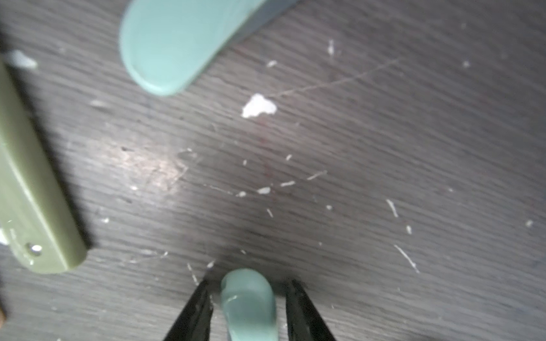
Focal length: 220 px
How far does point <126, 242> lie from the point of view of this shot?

About 8.0 centimeters.

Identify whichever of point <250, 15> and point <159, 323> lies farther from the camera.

Point <159, 323>.

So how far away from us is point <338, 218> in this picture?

About 8.8 centimeters.

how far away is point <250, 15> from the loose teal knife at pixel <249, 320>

About 9.8 centimeters.

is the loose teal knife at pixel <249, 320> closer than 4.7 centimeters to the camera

No.

